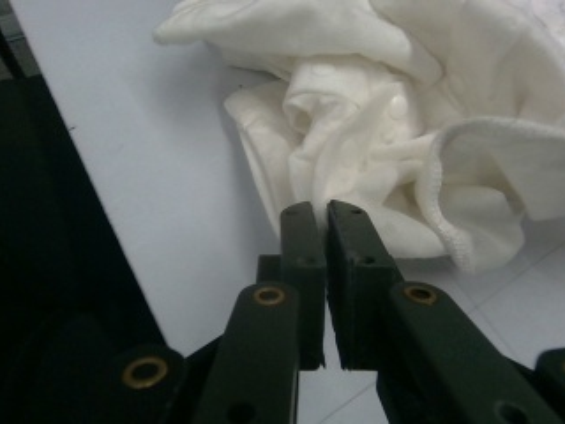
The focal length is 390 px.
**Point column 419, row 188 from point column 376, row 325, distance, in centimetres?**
6.2

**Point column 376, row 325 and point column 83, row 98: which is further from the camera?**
point column 83, row 98

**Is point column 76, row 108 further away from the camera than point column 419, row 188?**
yes

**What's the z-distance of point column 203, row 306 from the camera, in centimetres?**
14.2

